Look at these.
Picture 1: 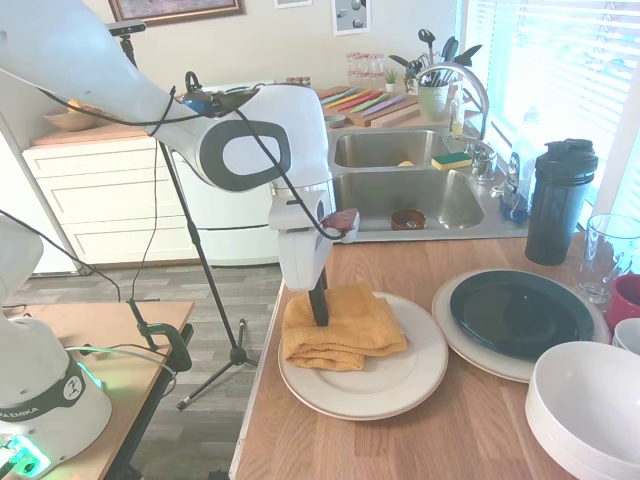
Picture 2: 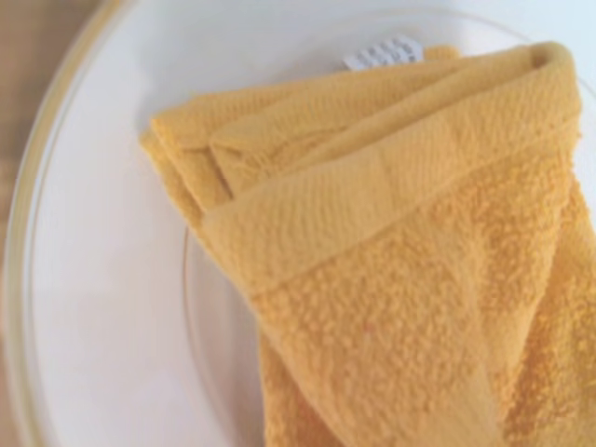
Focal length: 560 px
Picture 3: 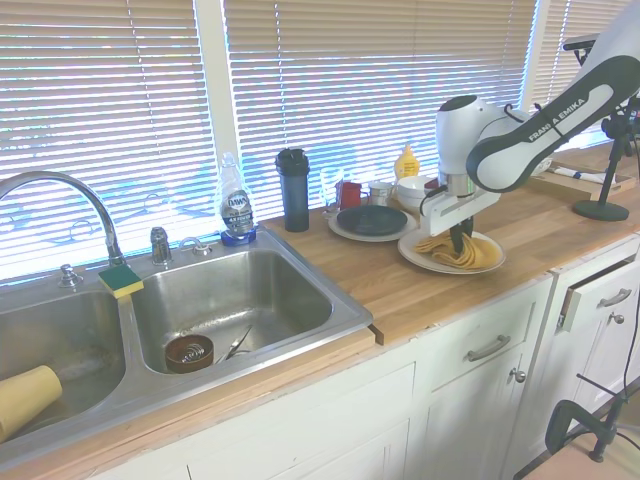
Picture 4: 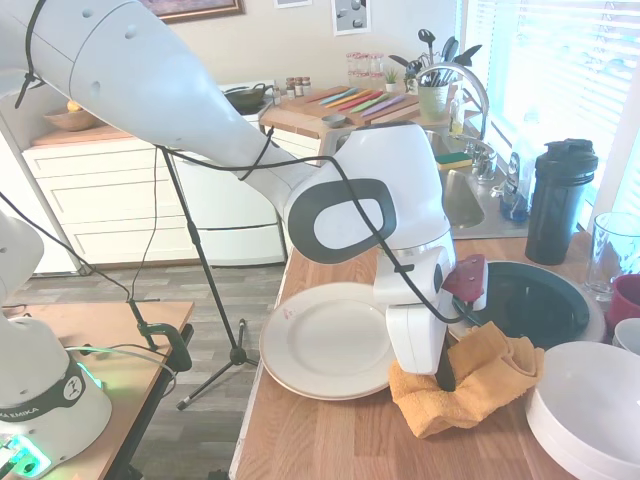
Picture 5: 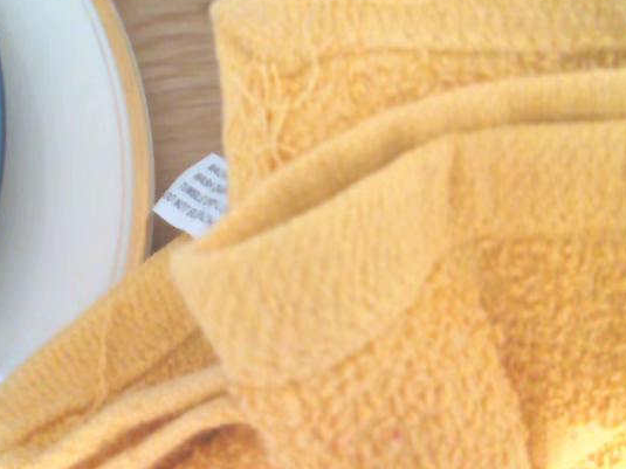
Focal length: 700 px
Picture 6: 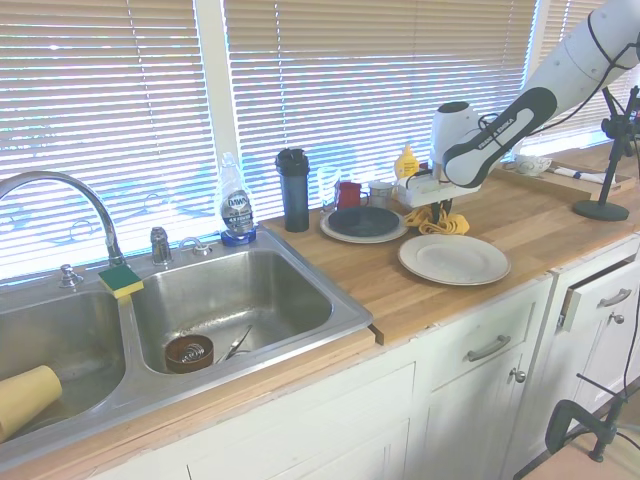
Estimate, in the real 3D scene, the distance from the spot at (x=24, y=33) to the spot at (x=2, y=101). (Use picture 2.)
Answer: 0.8 inches
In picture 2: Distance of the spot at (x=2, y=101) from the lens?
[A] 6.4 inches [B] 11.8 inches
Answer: [A] 6.4 inches
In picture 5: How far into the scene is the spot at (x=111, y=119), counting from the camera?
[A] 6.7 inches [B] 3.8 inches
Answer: [A] 6.7 inches
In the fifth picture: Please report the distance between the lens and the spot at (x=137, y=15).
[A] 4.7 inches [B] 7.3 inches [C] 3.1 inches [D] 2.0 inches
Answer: [B] 7.3 inches
